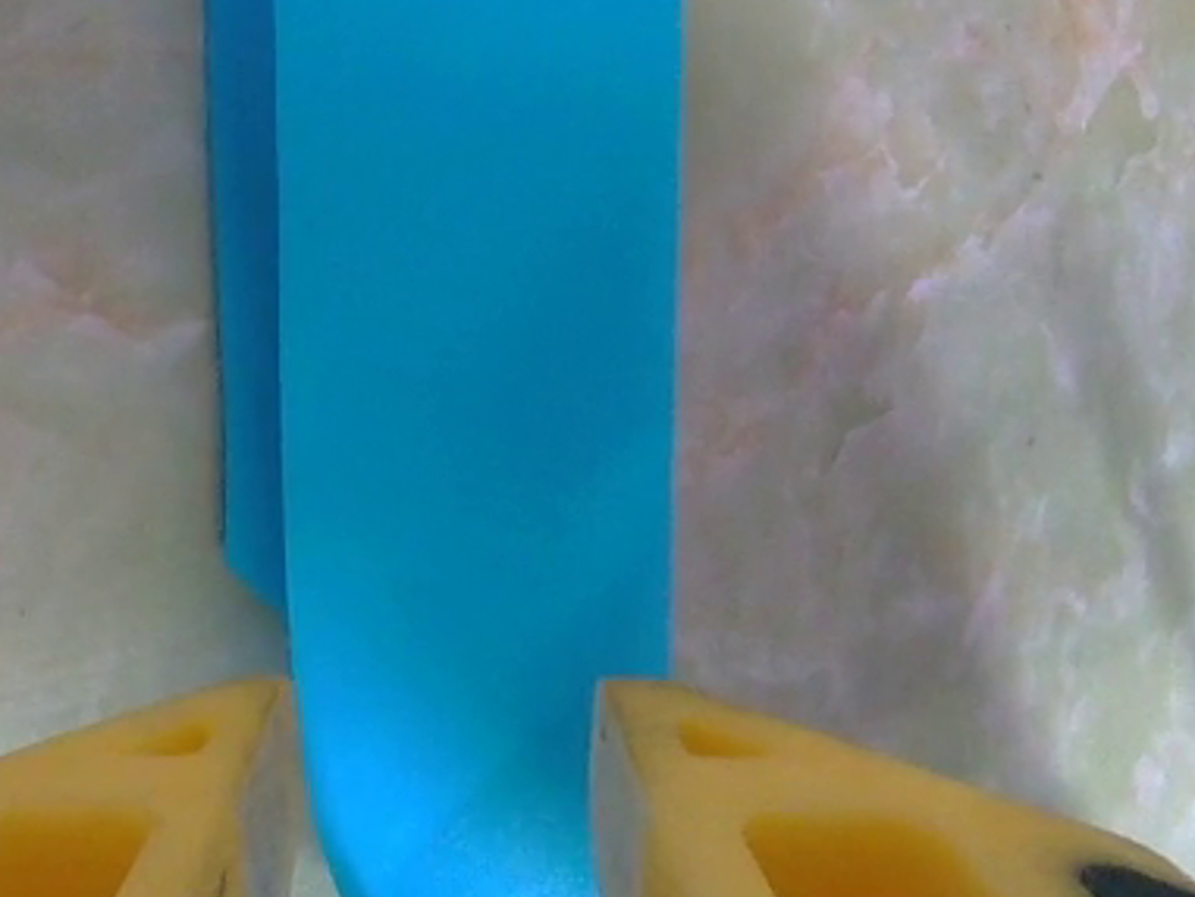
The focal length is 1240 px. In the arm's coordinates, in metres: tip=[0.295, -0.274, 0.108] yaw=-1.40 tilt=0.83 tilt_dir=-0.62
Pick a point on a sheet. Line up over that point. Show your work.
Sheet: at (478, 312)
Spot straight below the gripper: (26, 505)
Error right in the image ≈ 0.070 m
Error up in the image ≈ 0.029 m
Image right, in the arm's axes = (cos(yaw), sin(yaw)) = (cos(-1.40), sin(-1.40)) = (0.170, -0.985)
Image up, in the arm's axes = (-sin(yaw), cos(yaw)) = (0.985, 0.170)
Move = error right × image right + error up × image up = 0.070 × (0.170, -0.985) + 0.029 × (0.985, 0.170) = (0.040, -0.064) m
Goal = tip + move = (0.295, -0.274) + (0.040, -0.064) = (0.335, -0.338) m
Length of the move = √(0.040² + (-0.064)²) = 0.075 m
Lined up already (within 0.02 m)? 0.075 ≥ 0.02, so no
